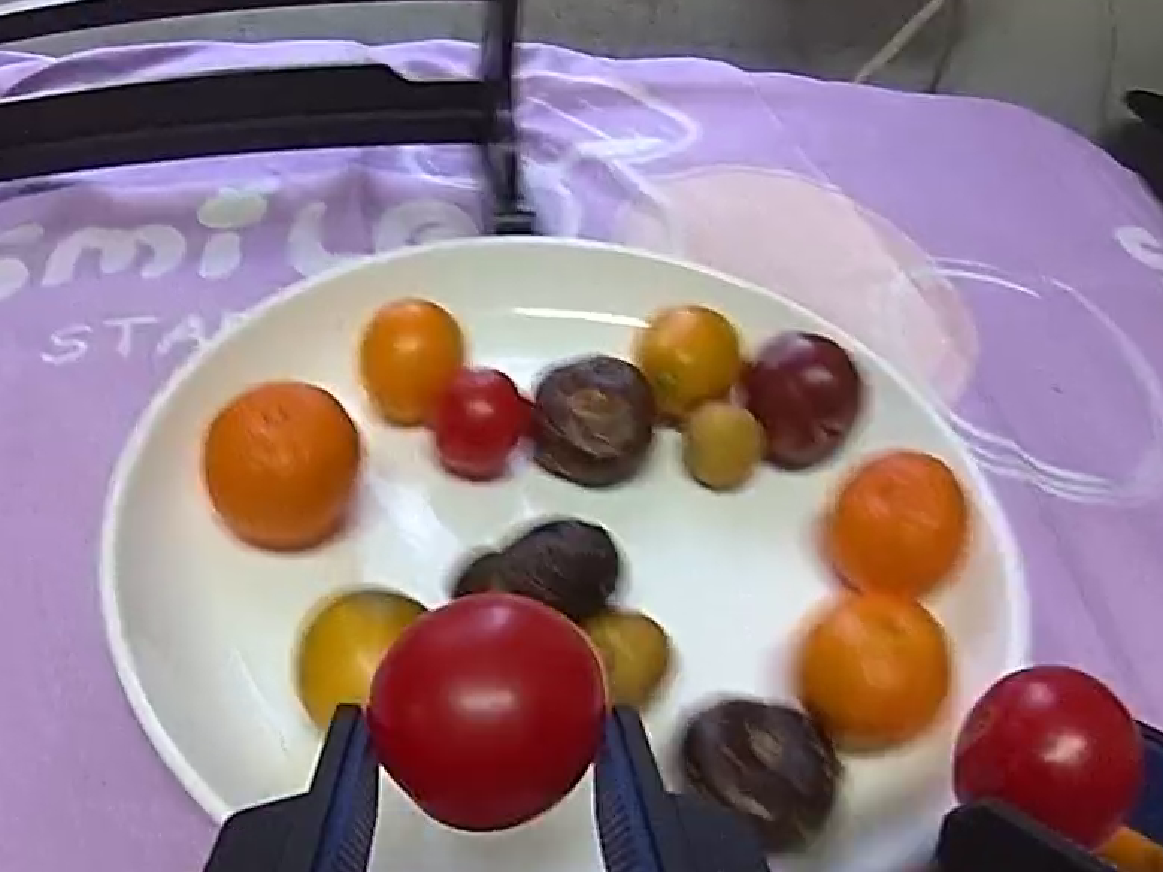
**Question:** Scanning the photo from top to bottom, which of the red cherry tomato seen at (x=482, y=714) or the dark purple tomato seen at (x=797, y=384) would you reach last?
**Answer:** the red cherry tomato

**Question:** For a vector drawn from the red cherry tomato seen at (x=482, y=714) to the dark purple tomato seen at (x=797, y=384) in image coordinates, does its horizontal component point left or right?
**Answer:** right

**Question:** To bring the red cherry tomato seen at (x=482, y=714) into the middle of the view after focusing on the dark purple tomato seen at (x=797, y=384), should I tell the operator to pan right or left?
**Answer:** left

